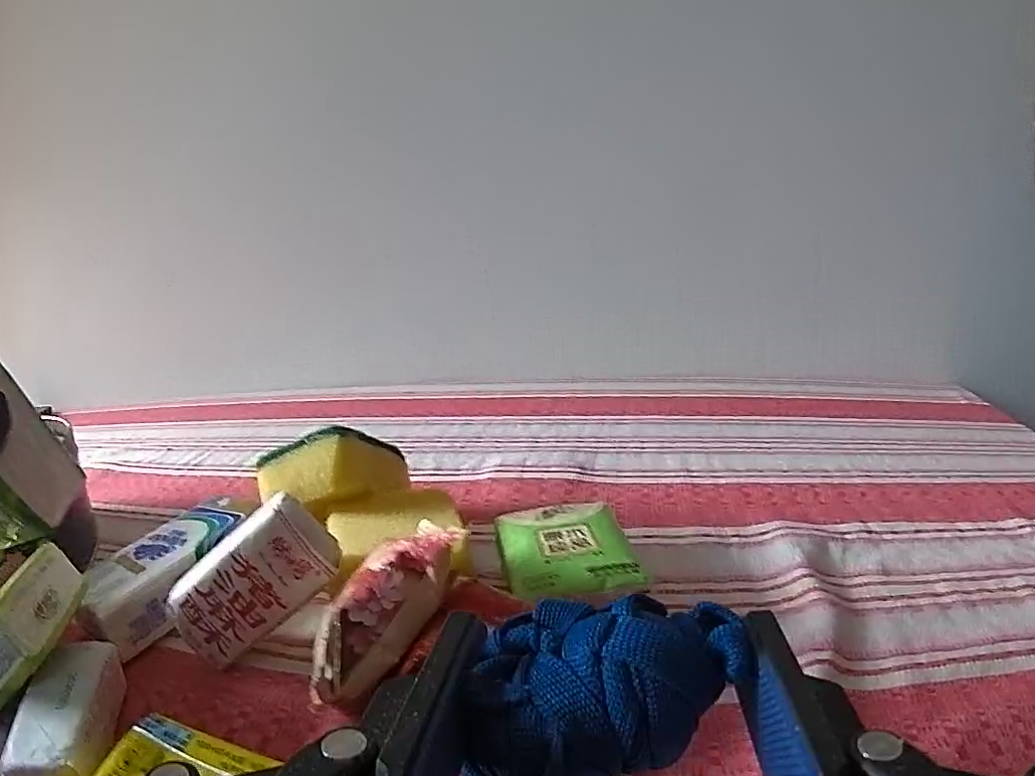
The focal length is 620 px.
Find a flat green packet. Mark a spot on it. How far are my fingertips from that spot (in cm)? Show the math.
Where the fingertips would meet: at (611, 634), depth ≈ 12.9 cm
Flat green packet: at (566, 548), depth ≈ 22.2 cm
Ahead = object depth − fingertip depth = 22.2 − 12.9 = 9.3 cm
Right of the fingertips ≈ -1.5 cm
Down from the fingertips ≈ -0.6 cm
Distance = √(ahead² + right² + down²) = √(9.3² + (-1.5)² + (-0.6)²) = 9.4 cm
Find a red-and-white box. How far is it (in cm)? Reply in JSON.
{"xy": [254, 578], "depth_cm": 18.0}
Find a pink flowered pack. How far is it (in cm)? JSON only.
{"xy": [385, 608], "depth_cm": 16.3}
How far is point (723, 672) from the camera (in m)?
0.10
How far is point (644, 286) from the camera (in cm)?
52.0
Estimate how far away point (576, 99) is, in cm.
45.4
